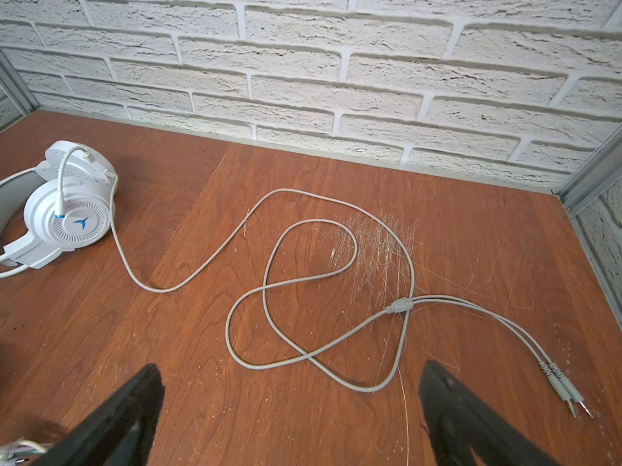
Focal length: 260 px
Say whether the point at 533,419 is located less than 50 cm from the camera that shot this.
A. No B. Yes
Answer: B. Yes
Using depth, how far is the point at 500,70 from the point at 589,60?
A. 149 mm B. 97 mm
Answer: B. 97 mm
